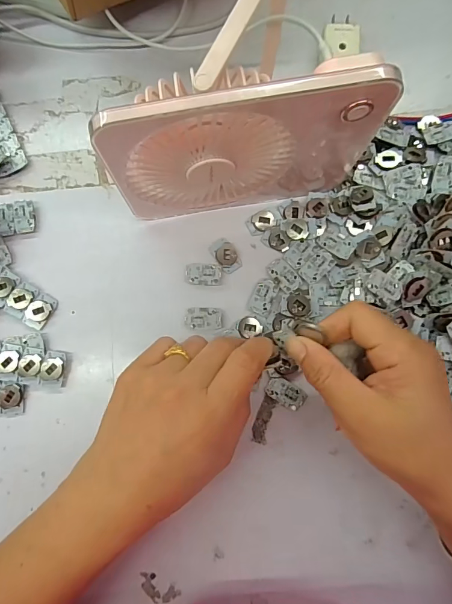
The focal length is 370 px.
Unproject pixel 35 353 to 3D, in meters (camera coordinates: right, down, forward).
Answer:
(-0.157, 0.042, 0.294)

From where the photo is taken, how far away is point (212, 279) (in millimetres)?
311

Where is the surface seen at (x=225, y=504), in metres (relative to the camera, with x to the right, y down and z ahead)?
(-0.001, 0.159, 0.293)

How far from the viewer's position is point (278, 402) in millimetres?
300

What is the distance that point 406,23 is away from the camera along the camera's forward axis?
0.353 m

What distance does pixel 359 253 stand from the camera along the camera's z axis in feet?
1.023

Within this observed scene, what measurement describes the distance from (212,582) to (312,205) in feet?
1.014

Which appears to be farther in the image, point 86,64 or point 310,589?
point 86,64

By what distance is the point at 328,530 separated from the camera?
289 mm

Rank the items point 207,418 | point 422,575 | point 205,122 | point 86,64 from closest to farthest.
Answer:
point 207,418, point 205,122, point 422,575, point 86,64

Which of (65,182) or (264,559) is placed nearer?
(264,559)

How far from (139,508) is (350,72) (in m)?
0.262

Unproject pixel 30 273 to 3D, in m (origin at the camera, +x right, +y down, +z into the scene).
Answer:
(-0.170, -0.025, 0.311)

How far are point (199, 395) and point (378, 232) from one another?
205mm

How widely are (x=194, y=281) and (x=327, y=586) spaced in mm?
256

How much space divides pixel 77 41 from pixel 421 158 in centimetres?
33.7

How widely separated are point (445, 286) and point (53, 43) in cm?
41.4

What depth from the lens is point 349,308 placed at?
0.230 meters

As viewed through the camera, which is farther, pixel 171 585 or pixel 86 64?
pixel 86 64

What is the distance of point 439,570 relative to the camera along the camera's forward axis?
28.1 centimetres

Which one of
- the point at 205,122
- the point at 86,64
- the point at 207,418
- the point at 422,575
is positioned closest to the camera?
the point at 207,418

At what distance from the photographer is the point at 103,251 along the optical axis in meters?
0.317

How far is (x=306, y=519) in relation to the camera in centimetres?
29.0
